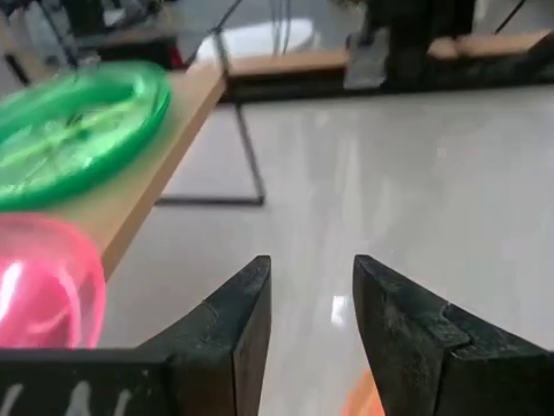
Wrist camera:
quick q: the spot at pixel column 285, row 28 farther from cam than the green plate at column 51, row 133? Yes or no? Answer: Yes
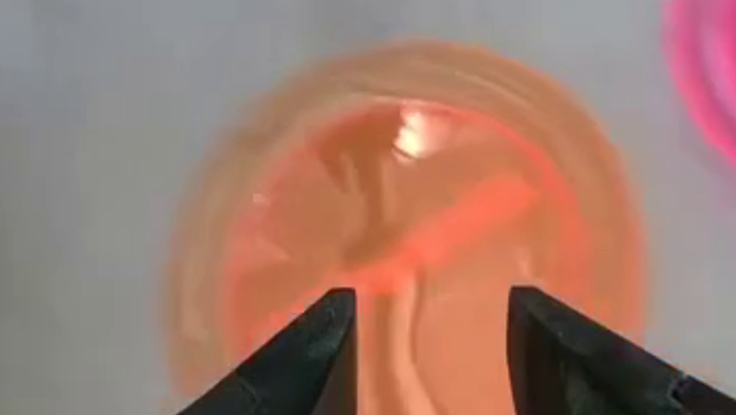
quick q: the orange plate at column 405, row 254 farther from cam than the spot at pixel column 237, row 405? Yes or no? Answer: Yes
